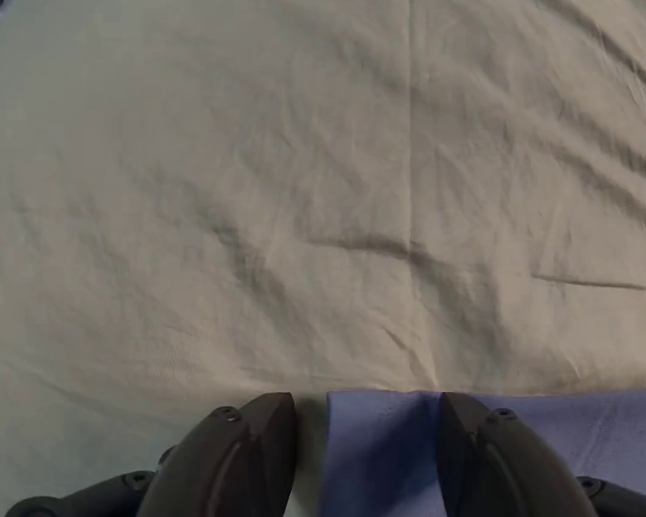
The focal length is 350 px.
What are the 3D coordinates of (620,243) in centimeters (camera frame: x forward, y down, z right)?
(10.0, -0.5, 11.5)

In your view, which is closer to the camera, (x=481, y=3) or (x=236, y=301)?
(x=236, y=301)

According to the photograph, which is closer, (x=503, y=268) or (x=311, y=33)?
(x=503, y=268)

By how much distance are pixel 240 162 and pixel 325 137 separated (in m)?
0.036

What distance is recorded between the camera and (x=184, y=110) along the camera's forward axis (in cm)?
15.3

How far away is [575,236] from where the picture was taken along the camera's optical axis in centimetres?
10.5

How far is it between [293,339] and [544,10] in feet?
0.747

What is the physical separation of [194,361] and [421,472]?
9.0 cm

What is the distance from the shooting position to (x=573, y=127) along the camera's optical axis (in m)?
0.117

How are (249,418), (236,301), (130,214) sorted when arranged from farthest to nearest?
(130,214)
(236,301)
(249,418)

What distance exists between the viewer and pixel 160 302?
127 millimetres

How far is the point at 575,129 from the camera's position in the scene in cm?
11.7

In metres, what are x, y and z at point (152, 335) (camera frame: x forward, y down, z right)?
(0.124, 0.030, -0.067)

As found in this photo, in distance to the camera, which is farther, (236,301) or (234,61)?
(234,61)

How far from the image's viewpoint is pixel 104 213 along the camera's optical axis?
14.5 centimetres

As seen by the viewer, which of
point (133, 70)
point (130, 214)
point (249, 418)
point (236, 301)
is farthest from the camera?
point (133, 70)

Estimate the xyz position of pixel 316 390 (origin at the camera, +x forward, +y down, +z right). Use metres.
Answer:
(0.108, 0.043, -0.003)

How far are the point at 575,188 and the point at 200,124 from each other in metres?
0.166

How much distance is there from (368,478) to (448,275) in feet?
0.242

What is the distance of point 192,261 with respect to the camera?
0.129 meters

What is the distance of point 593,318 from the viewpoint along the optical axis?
96 mm

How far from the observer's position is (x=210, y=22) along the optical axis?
175 millimetres

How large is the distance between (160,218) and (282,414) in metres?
0.092
